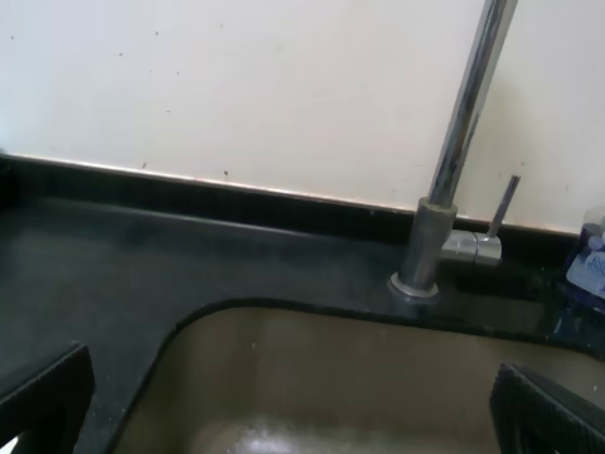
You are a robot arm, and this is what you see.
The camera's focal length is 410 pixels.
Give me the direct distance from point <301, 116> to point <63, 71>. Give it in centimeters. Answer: 23.6 cm.
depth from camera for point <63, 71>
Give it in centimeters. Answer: 39.4 cm.
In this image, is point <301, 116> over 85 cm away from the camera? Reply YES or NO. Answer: NO.
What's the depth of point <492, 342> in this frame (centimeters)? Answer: 32.2 cm.
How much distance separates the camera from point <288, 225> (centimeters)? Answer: 42.4 cm.
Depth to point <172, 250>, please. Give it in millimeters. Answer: 371 mm.
